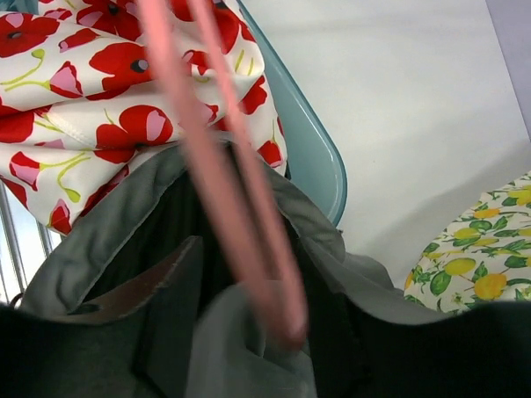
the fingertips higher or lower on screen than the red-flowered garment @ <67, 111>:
lower
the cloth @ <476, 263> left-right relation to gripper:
right
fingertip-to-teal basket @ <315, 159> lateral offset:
7.1cm to the right
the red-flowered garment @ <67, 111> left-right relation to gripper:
left
